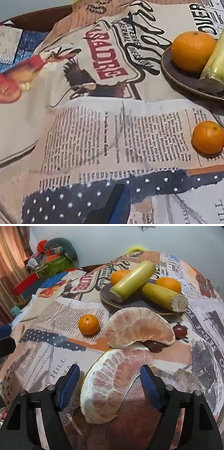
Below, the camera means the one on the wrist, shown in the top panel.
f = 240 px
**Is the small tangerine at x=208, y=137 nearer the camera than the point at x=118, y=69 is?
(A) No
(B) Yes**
(B) Yes

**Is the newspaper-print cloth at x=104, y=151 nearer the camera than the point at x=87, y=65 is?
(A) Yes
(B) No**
(A) Yes

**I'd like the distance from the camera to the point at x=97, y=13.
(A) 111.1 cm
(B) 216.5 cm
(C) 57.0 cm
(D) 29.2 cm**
(C) 57.0 cm

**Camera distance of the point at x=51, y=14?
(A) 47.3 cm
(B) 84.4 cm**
(B) 84.4 cm

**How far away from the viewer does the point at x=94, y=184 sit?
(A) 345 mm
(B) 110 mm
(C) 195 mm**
(C) 195 mm

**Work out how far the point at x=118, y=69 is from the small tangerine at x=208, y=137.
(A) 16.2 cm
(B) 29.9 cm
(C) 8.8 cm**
(A) 16.2 cm

